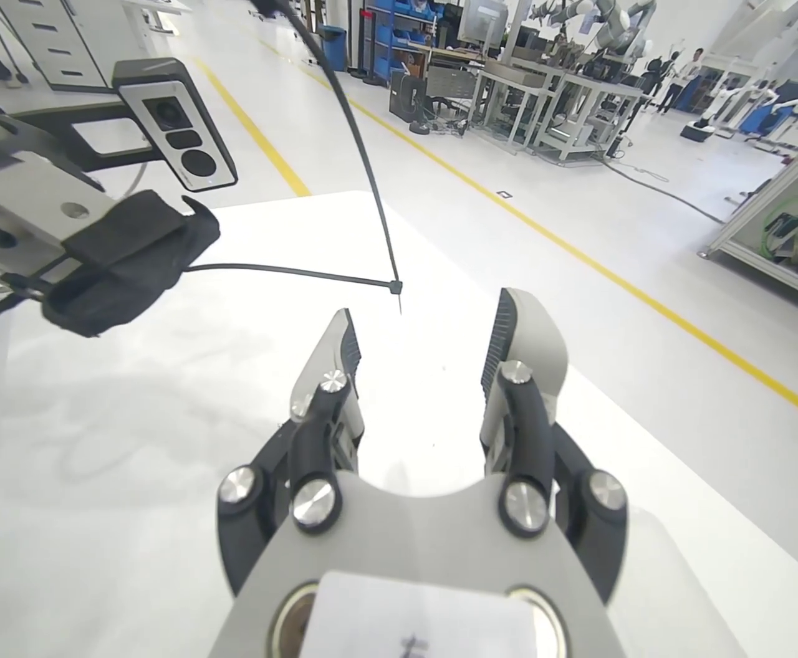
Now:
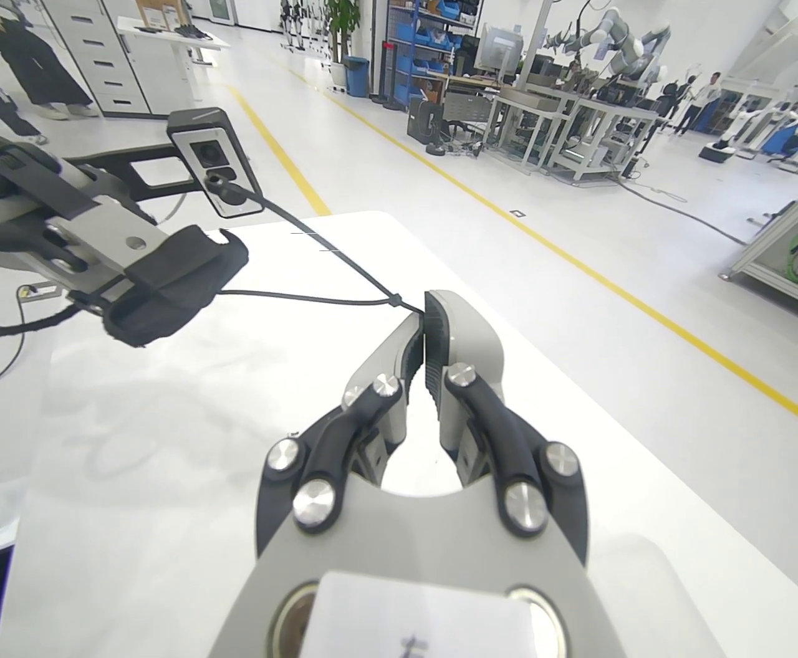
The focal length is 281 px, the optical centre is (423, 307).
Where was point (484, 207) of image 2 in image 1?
[471, 189]
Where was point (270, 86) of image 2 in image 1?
[239, 58]
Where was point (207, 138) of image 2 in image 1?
[164, 93]
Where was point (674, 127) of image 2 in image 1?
[657, 105]
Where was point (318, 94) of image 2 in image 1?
[292, 67]
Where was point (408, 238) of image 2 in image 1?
[395, 219]
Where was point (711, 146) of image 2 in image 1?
[692, 124]
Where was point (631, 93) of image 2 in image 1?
[617, 68]
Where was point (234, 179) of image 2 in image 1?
[200, 145]
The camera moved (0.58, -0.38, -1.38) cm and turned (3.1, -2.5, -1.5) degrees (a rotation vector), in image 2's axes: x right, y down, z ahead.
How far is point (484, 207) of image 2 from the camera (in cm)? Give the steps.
Match in image 1: (471, 189)
Lens distortion: small
With the camera's turn undone = (471, 189) rotated by (-3.1, 2.5, 1.5) degrees = (485, 207)
Shift in x = 485 - 484 = 1 px, too small to triangulate
Depth by eye ~ 254.4 cm
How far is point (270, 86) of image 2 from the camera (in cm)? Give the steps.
Match in image 1: (239, 58)
Lens distortion: small
With the camera's turn undone = (239, 58) rotated by (-3.1, 2.5, 1.5) degrees = (269, 86)
Shift in x = 269 - 270 = -1 px, too small to triangulate
Depth by eye ~ 426.4 cm
